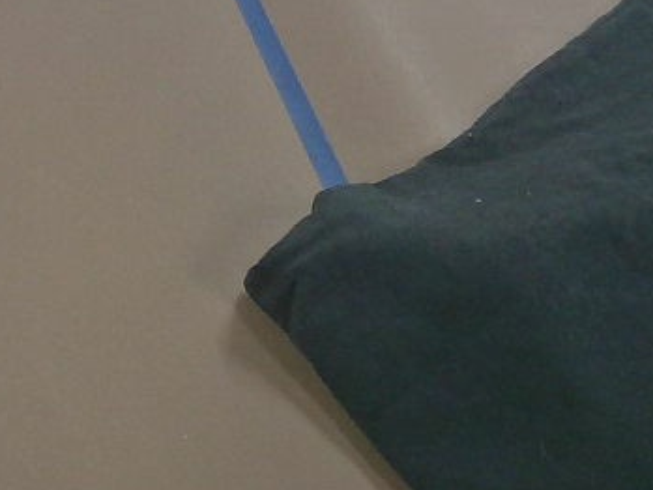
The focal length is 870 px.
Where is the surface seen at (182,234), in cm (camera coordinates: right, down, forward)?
(-5.5, -0.4, 32.7)

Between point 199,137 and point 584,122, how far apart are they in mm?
160

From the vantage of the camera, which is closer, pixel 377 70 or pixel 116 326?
pixel 116 326

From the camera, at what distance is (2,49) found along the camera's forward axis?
36.3cm

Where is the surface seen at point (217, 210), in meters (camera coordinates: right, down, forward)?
(-0.042, -0.013, 0.334)

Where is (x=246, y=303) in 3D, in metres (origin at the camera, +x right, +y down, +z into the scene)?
(-0.029, 0.022, 0.316)

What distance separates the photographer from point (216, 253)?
32.5 cm

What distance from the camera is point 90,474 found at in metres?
0.279

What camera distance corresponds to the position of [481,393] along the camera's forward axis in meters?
0.301

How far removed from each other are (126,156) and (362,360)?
0.127 metres

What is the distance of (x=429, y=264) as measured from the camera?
0.309 metres

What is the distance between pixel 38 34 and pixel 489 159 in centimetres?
19.8

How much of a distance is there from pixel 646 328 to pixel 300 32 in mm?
187

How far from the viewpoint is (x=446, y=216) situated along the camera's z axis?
325 millimetres

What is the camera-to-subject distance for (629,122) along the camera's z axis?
0.371 m

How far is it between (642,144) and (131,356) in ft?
0.723

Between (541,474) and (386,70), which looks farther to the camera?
(386,70)

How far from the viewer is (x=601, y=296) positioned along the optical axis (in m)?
0.325

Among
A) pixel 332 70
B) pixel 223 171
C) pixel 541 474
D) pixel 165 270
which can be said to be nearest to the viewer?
pixel 541 474

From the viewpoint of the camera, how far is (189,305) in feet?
1.027

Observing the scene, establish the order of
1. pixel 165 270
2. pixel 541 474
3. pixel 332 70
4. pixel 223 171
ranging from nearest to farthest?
pixel 541 474, pixel 165 270, pixel 223 171, pixel 332 70

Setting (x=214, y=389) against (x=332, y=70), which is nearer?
(x=214, y=389)

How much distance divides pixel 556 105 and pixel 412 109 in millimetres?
61
